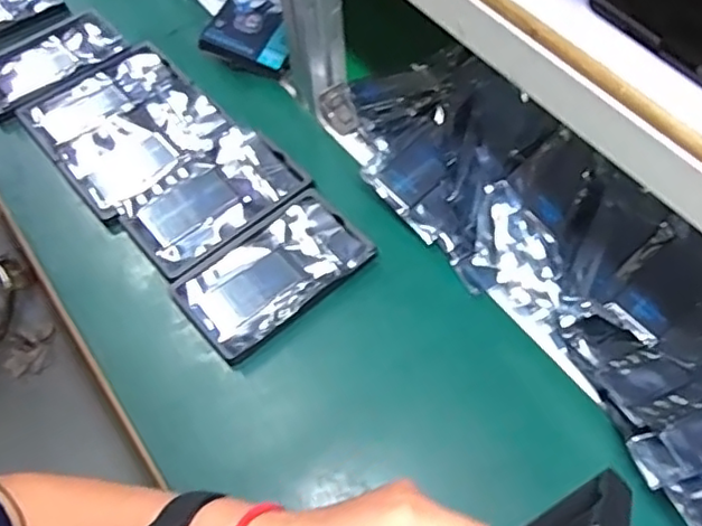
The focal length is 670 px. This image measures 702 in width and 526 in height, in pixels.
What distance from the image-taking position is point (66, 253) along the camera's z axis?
2.048ft

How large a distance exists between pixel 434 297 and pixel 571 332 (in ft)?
0.376

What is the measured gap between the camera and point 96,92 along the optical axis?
2.372 feet

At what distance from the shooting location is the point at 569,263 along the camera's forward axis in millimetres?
536

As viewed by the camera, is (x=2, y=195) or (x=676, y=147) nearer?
(x=676, y=147)

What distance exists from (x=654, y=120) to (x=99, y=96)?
0.568m

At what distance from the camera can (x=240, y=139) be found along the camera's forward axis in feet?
2.148

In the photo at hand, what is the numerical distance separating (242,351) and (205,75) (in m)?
0.347

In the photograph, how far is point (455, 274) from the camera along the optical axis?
57.6cm

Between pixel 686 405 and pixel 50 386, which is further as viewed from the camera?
pixel 50 386

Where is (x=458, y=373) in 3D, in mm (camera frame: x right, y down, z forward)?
(87, 89, 540)

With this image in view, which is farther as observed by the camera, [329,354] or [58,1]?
[58,1]

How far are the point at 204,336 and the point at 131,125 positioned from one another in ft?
0.797

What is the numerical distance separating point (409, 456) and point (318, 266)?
175mm

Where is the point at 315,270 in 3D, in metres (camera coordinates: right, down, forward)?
(-0.031, 0.006, 0.582)

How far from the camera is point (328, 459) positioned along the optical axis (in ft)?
1.717

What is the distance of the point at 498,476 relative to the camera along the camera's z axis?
501 mm

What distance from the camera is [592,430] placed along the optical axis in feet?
1.642

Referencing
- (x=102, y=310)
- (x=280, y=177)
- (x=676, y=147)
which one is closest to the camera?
(x=676, y=147)

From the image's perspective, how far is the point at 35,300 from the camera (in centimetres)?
137.8

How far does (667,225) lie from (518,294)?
13.7cm

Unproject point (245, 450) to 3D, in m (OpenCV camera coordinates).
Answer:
(-0.081, 0.144, 0.520)

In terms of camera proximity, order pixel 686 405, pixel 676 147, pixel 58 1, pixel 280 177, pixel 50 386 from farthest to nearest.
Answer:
pixel 50 386, pixel 58 1, pixel 280 177, pixel 686 405, pixel 676 147
